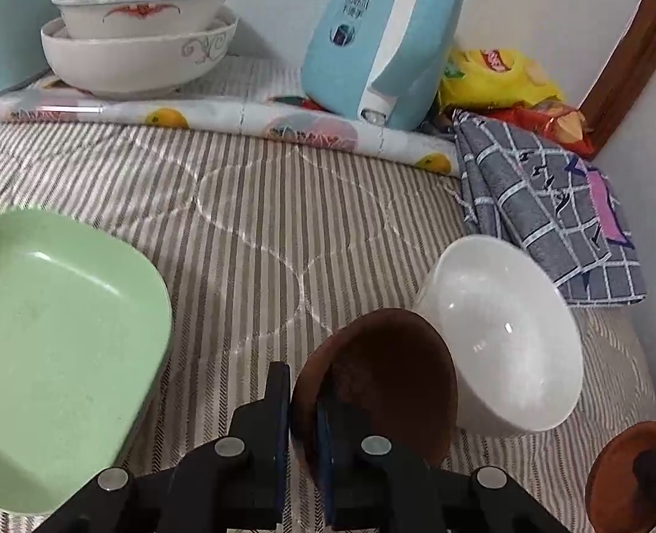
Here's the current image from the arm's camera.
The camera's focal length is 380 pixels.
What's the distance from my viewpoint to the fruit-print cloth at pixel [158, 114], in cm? 26.8 cm.
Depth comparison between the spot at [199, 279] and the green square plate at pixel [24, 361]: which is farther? The spot at [199, 279].
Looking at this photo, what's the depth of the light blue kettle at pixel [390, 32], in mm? 279 mm.
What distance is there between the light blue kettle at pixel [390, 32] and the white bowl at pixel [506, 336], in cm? 26.3 cm.
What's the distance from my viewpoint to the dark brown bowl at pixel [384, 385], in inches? 5.2 in.
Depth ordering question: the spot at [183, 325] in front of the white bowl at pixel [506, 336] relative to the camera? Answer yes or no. Yes.
